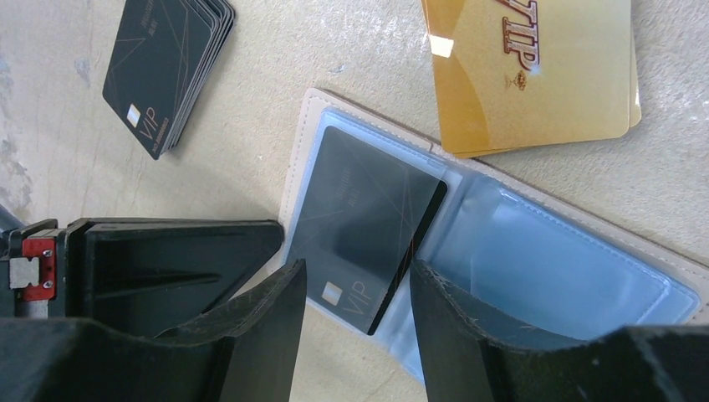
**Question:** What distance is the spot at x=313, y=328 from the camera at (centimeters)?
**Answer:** About 20.0 centimeters from the camera.

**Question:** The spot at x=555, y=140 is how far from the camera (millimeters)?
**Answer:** Roughly 111 millimeters.

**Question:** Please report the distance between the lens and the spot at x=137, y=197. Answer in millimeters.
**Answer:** Somewhere near 242 millimeters.

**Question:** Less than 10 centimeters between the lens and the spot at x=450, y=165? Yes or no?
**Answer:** no

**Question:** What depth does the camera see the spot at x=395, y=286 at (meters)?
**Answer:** It's about 0.159 meters away.

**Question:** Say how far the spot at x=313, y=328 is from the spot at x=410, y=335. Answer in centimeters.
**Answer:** It comes to 6.0 centimeters.

